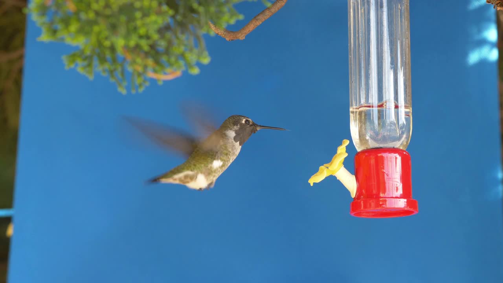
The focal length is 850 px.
Q: I'm trying to figure out if the yellow plastic flower perch or the spot at pixel x=222, y=70 is closer to the camera. Which? Reply in plain English.
A: The yellow plastic flower perch is closer to the camera.
Q: The hummingbird is less than 90 cm from camera, true? (Y/N)
A: Y
Q: Is the red feeder cap farther from the camera than the spot at pixel x=295, y=52? (Y/N)
A: N
